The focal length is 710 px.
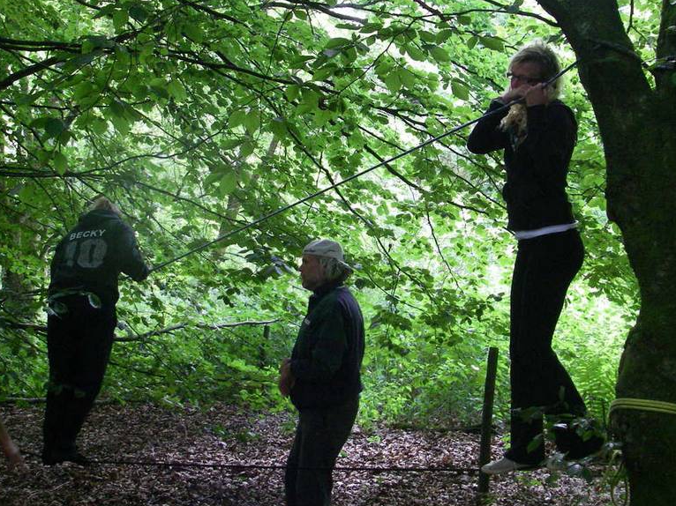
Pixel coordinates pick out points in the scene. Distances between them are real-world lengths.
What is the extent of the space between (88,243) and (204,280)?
5.65 feet

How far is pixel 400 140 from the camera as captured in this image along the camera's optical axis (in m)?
6.02

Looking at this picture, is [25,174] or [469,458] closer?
[25,174]

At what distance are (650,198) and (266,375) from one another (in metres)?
4.61

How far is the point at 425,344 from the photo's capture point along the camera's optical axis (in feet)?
23.2

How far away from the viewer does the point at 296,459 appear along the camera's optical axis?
14.4 feet

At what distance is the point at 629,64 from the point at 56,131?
2.17 metres

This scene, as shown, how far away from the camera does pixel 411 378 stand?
30.7 ft

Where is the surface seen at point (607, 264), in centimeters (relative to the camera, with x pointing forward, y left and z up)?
(487, -186, -8)

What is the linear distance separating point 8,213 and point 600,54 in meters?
5.90

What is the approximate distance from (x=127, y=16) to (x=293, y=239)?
201 cm

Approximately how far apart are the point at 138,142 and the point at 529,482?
489 cm

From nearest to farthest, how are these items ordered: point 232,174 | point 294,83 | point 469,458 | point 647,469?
point 647,469, point 232,174, point 294,83, point 469,458

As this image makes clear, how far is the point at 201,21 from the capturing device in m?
3.91

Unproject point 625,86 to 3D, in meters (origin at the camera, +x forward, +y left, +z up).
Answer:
(2.27, -0.92, 0.54)

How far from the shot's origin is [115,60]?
132 inches

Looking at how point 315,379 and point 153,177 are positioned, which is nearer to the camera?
point 315,379

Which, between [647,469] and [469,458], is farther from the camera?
[469,458]

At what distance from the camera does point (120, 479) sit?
636 centimetres

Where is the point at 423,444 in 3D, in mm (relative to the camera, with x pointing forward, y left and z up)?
(8721, -1047, -2357)

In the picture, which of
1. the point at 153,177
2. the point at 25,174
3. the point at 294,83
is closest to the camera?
the point at 294,83

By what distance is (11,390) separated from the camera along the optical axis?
6738 mm

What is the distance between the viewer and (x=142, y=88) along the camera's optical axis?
140 inches
